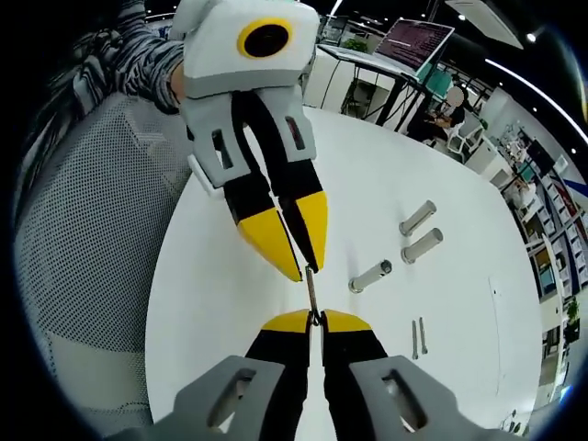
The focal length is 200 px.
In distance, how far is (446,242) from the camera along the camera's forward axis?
0.927 ft

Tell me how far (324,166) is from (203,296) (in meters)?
0.253

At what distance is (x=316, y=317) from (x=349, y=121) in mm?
456

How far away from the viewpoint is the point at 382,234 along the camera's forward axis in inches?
10.04

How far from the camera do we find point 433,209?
0.708ft

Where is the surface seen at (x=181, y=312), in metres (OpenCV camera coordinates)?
(-0.122, 0.086, 0.148)

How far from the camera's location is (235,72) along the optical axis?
3.00 inches

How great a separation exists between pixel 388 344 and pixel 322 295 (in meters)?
0.098

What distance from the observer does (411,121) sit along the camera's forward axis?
168.1 cm

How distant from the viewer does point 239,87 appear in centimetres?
9.3

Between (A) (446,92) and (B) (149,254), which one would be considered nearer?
(B) (149,254)

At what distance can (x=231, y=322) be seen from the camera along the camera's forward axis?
158mm

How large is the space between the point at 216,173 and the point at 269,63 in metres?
0.070

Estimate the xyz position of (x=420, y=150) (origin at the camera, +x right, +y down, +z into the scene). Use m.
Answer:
(0.327, -0.214, 0.459)

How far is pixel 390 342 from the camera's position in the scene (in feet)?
0.576

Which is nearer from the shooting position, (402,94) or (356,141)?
(356,141)

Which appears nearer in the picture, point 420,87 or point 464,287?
point 464,287

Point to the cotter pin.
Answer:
(310, 292)
